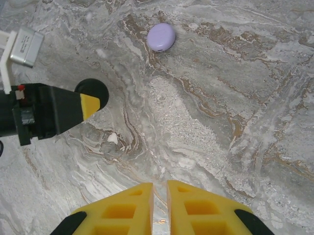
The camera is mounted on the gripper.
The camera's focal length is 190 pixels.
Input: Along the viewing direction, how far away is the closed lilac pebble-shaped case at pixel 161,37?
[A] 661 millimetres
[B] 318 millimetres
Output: [B]
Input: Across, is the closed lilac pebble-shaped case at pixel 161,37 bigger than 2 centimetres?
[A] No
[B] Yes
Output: [B]
